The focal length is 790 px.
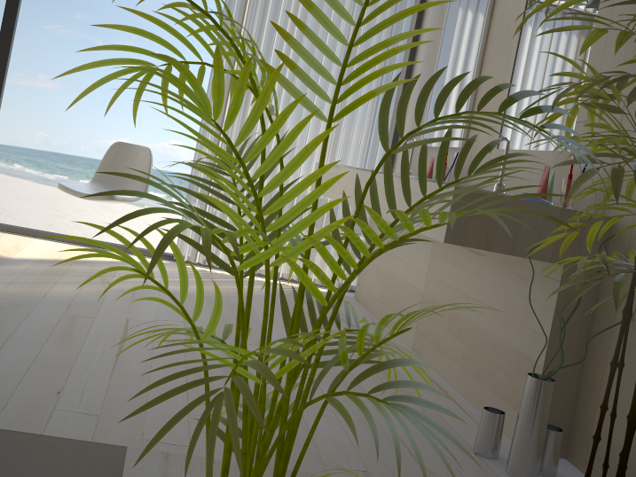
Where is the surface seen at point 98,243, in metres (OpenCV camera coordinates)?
(-0.31, 0.01, 1.11)

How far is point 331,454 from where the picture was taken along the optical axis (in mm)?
2177

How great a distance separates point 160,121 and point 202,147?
34.2 ft

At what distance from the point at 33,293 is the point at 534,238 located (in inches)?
80.5

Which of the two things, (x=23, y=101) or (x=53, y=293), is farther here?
(x=23, y=101)

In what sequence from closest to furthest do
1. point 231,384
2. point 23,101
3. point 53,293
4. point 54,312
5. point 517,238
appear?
1. point 231,384
2. point 517,238
3. point 54,312
4. point 53,293
5. point 23,101

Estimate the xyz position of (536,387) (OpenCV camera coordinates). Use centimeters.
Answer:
(61, 41, 227)

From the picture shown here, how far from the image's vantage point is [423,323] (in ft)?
11.9

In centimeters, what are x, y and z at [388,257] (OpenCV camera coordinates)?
(39, 10, 433)

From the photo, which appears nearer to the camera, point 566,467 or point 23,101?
point 566,467

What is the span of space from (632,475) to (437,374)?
1172 millimetres

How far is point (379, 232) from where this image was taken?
15.1 ft

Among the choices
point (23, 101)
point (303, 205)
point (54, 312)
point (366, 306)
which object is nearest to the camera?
point (303, 205)

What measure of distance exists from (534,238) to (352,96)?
2.58 metres

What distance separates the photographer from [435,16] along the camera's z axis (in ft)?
15.4

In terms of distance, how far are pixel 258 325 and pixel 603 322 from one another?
5.18 ft

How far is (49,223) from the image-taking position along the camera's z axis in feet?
47.6

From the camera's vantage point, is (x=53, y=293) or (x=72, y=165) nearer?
(x=53, y=293)

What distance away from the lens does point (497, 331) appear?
2.88 m

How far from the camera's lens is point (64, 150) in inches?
567

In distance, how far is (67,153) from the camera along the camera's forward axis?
1443 centimetres

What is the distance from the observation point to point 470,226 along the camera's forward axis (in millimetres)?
2430

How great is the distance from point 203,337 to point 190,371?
157 millimetres
